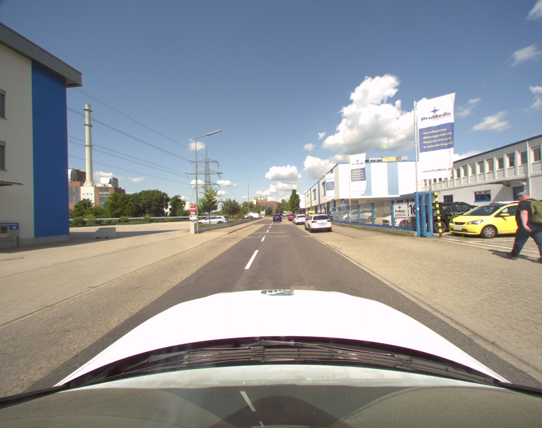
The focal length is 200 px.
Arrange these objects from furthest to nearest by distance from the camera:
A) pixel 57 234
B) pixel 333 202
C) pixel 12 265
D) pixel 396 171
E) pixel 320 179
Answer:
pixel 320 179 → pixel 333 202 → pixel 396 171 → pixel 57 234 → pixel 12 265

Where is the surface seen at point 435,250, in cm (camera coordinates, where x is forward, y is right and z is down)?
(672, 534, 123)

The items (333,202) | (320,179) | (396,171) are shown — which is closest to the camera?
(396,171)

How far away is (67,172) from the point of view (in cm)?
1514

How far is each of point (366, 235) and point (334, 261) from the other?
6382 millimetres

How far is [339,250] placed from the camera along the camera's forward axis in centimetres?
857

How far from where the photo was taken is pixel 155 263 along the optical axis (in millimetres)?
7117

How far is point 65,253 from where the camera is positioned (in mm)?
9392

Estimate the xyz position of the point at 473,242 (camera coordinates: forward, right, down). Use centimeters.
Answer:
(776, 761, 113)

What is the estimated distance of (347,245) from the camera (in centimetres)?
959

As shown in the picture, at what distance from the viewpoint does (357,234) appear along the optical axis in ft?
41.9

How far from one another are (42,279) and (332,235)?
13253 millimetres

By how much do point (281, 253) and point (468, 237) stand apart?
840cm

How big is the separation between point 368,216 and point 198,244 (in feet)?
39.8

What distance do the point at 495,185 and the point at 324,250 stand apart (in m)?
28.1

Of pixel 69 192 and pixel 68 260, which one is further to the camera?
pixel 69 192

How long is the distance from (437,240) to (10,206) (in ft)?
75.1

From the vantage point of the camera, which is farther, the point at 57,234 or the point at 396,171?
the point at 396,171

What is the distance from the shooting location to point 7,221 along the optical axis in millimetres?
11969

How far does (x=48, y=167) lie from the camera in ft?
46.1

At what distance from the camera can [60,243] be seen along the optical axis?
522 inches

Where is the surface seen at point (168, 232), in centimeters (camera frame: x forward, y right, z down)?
(2063, -1082, 196)
